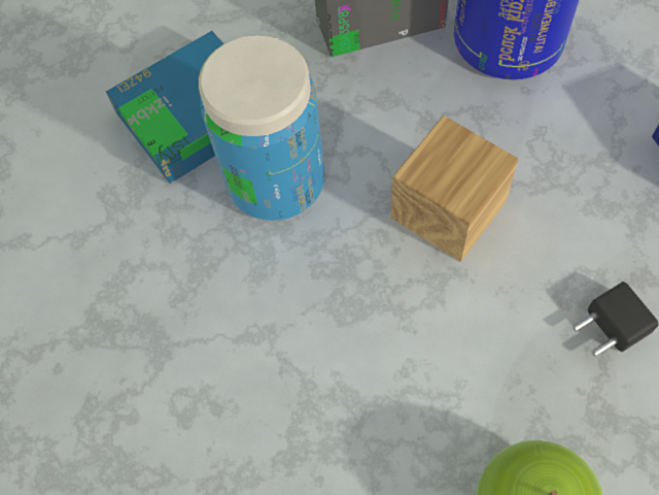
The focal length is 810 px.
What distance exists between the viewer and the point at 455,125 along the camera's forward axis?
0.508 m

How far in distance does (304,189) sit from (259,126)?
0.082 m

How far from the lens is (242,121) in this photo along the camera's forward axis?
1.465 ft

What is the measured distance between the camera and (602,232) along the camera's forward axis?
0.532m

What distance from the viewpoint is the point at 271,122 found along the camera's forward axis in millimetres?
448

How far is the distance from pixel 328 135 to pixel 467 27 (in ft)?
0.405

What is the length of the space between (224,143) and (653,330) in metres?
0.282

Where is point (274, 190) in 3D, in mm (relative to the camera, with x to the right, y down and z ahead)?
(-34, -36, 506)

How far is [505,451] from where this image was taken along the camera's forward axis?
0.431 metres

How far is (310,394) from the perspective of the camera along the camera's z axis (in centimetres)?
49.5

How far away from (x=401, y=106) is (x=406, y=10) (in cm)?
7.0

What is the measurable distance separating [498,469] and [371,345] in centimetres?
12.0

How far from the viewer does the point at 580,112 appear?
0.574 meters

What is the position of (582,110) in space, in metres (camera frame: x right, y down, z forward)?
(0.182, -0.098, 0.575)

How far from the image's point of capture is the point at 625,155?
55.7 centimetres

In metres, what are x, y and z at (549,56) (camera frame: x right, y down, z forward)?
(0.156, -0.136, 0.568)

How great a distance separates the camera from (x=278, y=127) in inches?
17.89
